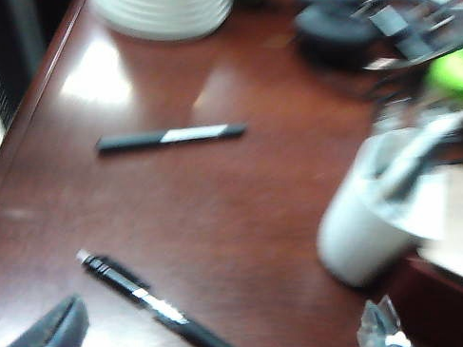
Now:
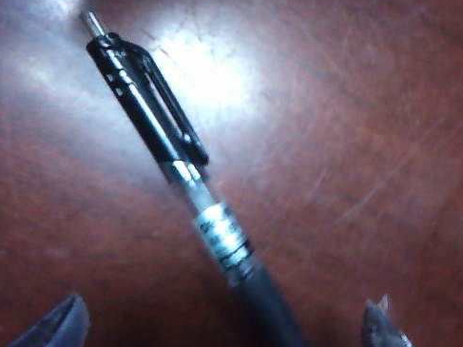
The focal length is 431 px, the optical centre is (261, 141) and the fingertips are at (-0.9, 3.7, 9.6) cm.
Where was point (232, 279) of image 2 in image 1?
[177, 327]
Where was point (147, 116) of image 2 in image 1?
[116, 280]
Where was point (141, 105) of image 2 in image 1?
[111, 278]
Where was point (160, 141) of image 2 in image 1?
[124, 285]
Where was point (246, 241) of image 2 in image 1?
[181, 311]
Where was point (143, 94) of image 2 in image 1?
[110, 273]
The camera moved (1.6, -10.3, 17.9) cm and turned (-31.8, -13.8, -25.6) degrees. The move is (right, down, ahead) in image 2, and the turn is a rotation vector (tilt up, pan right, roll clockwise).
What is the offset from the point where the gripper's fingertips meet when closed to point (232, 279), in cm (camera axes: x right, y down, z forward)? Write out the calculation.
Same point in image 1: (177, 327)
Lens distortion: small
Without the rotation = (177, 327) rotated by (31.8, 13.8, 25.6) degrees = (268, 55)
Shift in y = 55 − 279 = -224 px
Pixels from centre = 55 − 141 = -86 px
Depth = (focal length × move down − pixels from centre × move ahead) ÷ shift = (431 × (-10.3) − (-86) × 17.9) ÷ (-224) = (-4439.3 − (-1539.4)) ÷ (-224) = -2899.9 ÷ (-224) = 12.9 cm
Right of the camera = (x − centre x) × depth ÷ focal length = (232 − 261) × 12.9 ÷ 431 = -0.9 cm
Down from the camera = (y − centre y) × depth ÷ focal length = (279 − 141) × 12.9 ÷ 431 = 4.1 cm
From the fingertips = (right, down, depth) − fingertips = (-0.9, 4.1, 12.9) − (-0.9, 3.7, 9.6) = (0.0, 0.4, 3.3) cm
Is that point where the fingertips would close? no
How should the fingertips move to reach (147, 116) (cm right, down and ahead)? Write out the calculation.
Same point in image 1: (116, 280)
Lens distortion: small
Without the rotation = (116, 280) rotated by (31.8, 13.8, 25.6) degrees = (233, -11)
Shift in y = -11 − 116 = -127 px
Pixels from centre = -11 − 141 = -152 px
Depth = (focal length × move down − pixels from centre × move ahead) ÷ shift = (431 × (-10.3) − (-152) × 17.9) ÷ (-127) = (-4439.3 − (-2720.8)) ÷ (-127) = -1718.5 ÷ (-127) = 13.5 cm
Right of the camera = (x − centre x) × depth ÷ focal length = (147 − 261) × 13.5 ÷ 431 = -3.6 cm
Down from the camera = (y − centre y) × depth ÷ focal length = (116 − 141) × 13.5 ÷ 431 = -0.8 cm
From the fingertips = (right, down, depth) − fingertips = (-3.6, -0.8, 13.5) − (-0.9, 3.7, 9.6) = (-2.7, -4.5, 3.9) cm
Is that point where the fingertips would close? no
